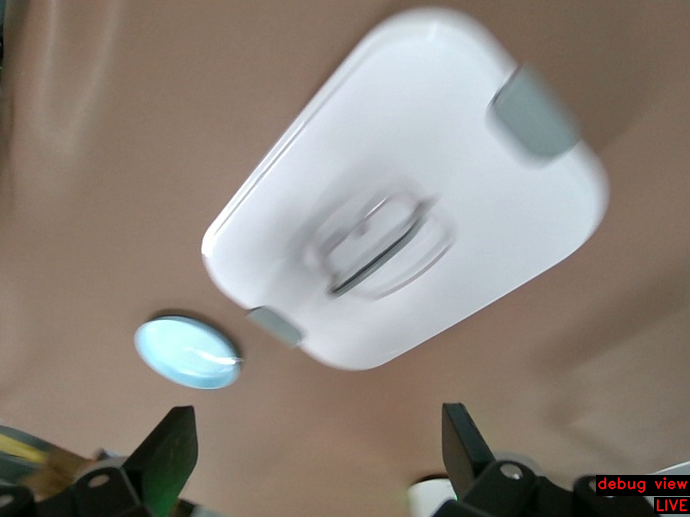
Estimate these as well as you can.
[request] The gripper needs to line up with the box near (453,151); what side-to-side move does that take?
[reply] right: 9.0 centimeters
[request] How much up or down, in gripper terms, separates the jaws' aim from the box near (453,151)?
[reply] up: 12.2 centimeters
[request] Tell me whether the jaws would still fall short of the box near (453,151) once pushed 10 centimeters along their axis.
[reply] yes
